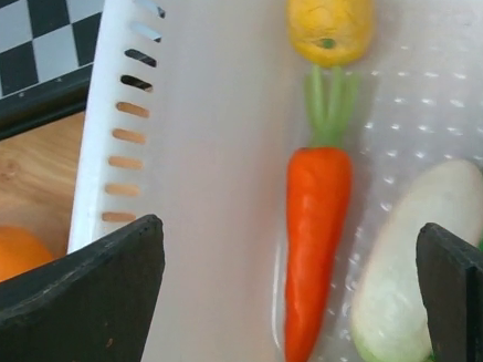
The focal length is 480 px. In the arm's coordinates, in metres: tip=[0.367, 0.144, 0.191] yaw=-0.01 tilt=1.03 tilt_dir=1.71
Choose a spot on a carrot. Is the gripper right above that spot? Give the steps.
Carrot: at (321, 162)
Where the gripper would land: (363, 231)
Error right in the image ≈ -0.019 m
Error up in the image ≈ 0.042 m
Image right, in the arm's axes = (cos(yaw), sin(yaw)) = (cos(-0.01), sin(-0.01)) = (1.000, -0.010)
Image up, in the arm's axes = (-sin(yaw), cos(yaw)) = (0.010, 1.000)
Move = error right × image right + error up × image up = -0.019 × (1.000, -0.010) + 0.042 × (0.010, 1.000) = (-0.019, 0.042) m
Goal = tip + move = (0.367, 0.144) + (-0.019, 0.042) = (0.348, 0.186) m
Length of the move = √((-0.019)² + 0.042²) = 0.046 m
Lined up (within 0.02 m)? 0.046 ≥ 0.02, so no
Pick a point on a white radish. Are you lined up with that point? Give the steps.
White radish: at (444, 200)
Where the gripper would land: (363, 231)
Error right in the image ≈ 0.051 m
Error up in the image ≈ 0.016 m
Image right, in the arm's axes = (cos(yaw), sin(yaw)) = (cos(-0.01), sin(-0.01)) = (1.000, -0.010)
Image up, in the arm's axes = (-sin(yaw), cos(yaw)) = (0.010, 1.000)
Move = error right × image right + error up × image up = 0.051 × (1.000, -0.010) + 0.016 × (0.010, 1.000) = (0.051, 0.015) m
Goal = tip + move = (0.367, 0.144) + (0.051, 0.015) = (0.418, 0.159) m
Length of the move = √(0.051² + 0.015²) = 0.053 m
Lined up (within 0.02 m)? 0.053 ≥ 0.02, so no
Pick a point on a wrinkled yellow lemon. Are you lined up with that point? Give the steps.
Wrinkled yellow lemon: at (331, 4)
Where the gripper would land: (363, 231)
Error right in the image ≈ -0.008 m
Error up in the image ≈ 0.130 m
Image right, in the arm's axes = (cos(yaw), sin(yaw)) = (cos(-0.01), sin(-0.01)) = (1.000, -0.010)
Image up, in the arm's axes = (-sin(yaw), cos(yaw)) = (0.010, 1.000)
Move = error right × image right + error up × image up = -0.008 × (1.000, -0.010) + 0.130 × (0.010, 1.000) = (-0.007, 0.130) m
Goal = tip + move = (0.367, 0.144) + (-0.007, 0.130) = (0.360, 0.274) m
Length of the move = √((-0.007)² + 0.130²) = 0.130 m
Lined up (within 0.02 m)? 0.130 ≥ 0.02, so no
